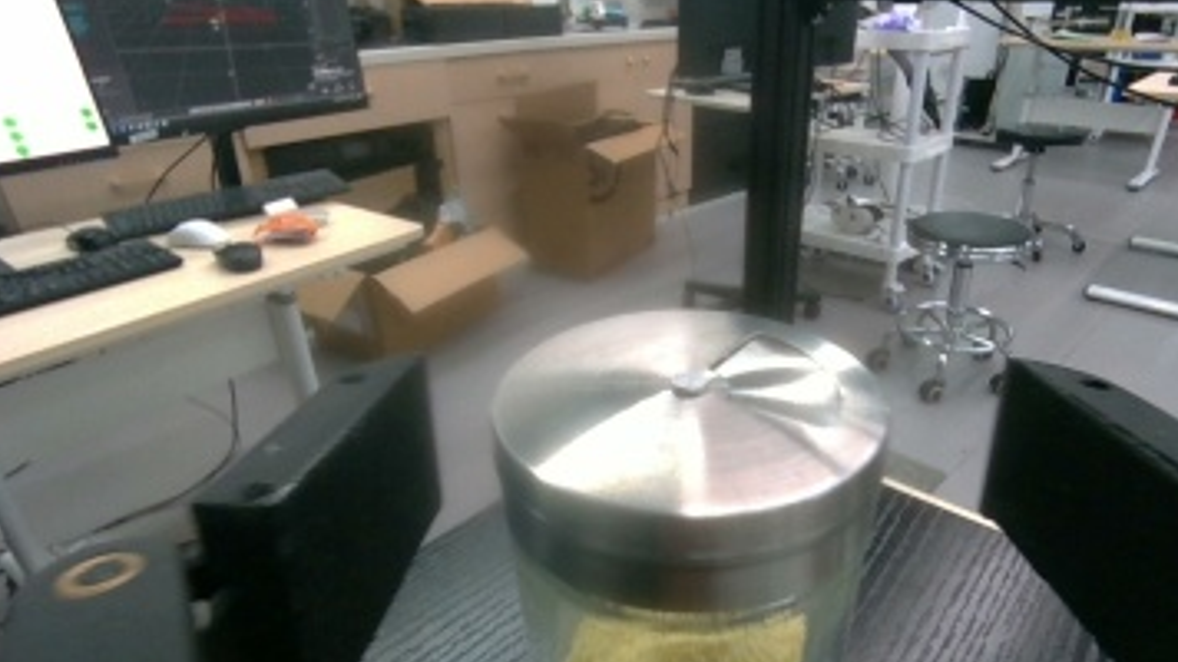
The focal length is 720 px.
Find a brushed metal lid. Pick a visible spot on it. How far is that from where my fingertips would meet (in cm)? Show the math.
Where the fingertips would meet: pixel (701, 420), depth: about 11.4 cm
Brushed metal lid: pixel (689, 422), depth: about 8.2 cm
Ahead = object depth - fingertip depth = 8.2 - 11.4 = -3.2 cm
Right of the fingertips: about -0.4 cm
Down from the fingertips: about -0.2 cm
Distance = sqrt(ahead^2 + right^2 + down^2) = sqrt((-3.2)^2 + (-0.4)^2 + (-0.2)^2) = 3.2 cm
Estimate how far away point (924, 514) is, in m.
0.546
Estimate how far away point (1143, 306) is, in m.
2.410
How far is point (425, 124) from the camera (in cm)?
241.7
